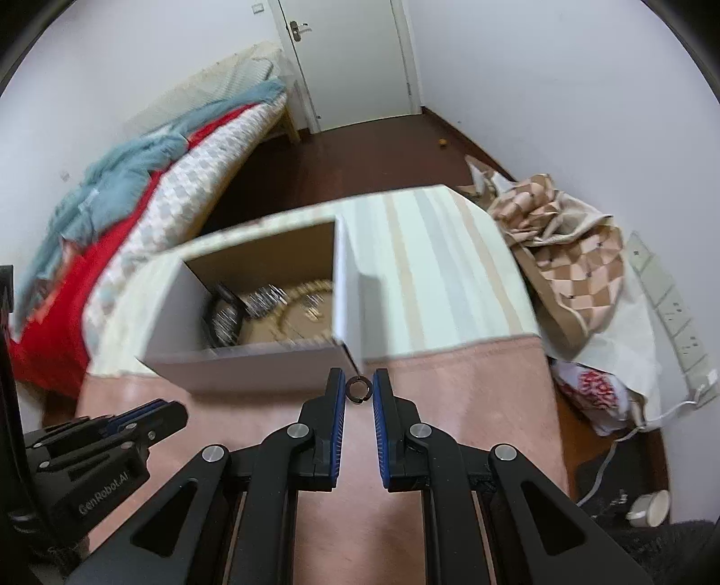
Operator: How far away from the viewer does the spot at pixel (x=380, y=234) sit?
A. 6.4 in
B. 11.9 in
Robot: B
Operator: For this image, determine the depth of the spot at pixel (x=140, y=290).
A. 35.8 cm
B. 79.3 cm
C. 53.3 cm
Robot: A
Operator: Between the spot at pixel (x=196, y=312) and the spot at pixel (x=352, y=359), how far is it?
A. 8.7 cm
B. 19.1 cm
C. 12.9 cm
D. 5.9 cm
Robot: B
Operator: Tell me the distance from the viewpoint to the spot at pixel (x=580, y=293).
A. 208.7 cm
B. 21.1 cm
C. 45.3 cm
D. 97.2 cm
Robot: C
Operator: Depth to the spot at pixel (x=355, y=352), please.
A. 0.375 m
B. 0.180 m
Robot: B
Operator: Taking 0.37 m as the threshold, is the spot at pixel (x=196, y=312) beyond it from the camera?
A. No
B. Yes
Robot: A
